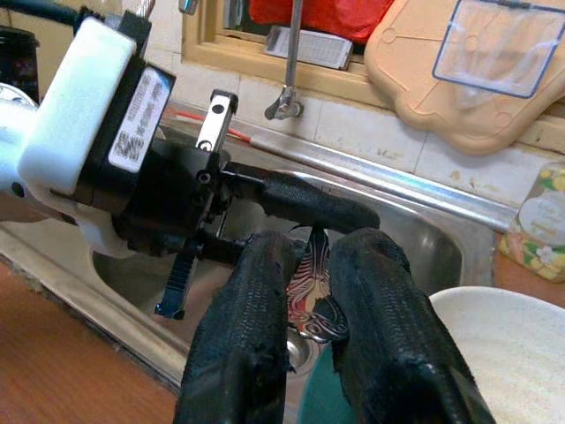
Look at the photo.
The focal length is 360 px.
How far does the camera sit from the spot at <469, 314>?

Roughly 21.5cm

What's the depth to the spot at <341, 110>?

Roughly 60.8cm

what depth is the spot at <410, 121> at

Roughly 53.8cm

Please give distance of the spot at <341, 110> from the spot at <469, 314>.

Roughly 45.6cm

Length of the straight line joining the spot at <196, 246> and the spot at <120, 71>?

Roughly 9.6cm

